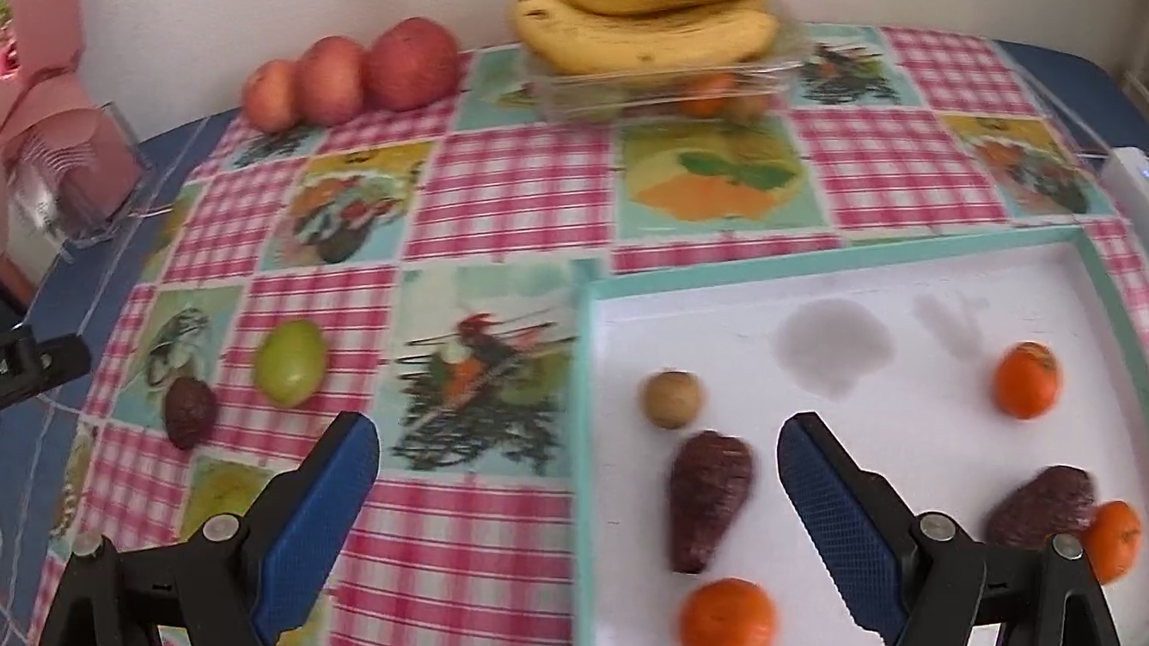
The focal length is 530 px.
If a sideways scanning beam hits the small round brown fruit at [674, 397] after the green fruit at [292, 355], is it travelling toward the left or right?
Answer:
Right
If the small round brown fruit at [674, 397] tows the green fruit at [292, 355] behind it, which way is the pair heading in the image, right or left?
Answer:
Right
